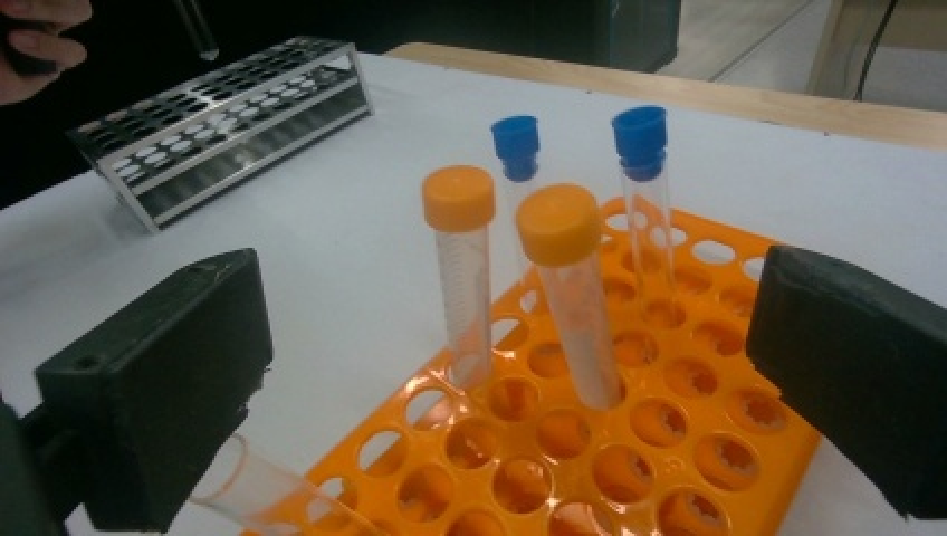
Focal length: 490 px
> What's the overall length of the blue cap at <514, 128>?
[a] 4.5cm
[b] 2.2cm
[b]
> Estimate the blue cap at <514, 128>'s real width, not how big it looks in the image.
1.5cm
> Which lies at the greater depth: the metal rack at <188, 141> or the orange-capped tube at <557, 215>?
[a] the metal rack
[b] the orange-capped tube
[a]
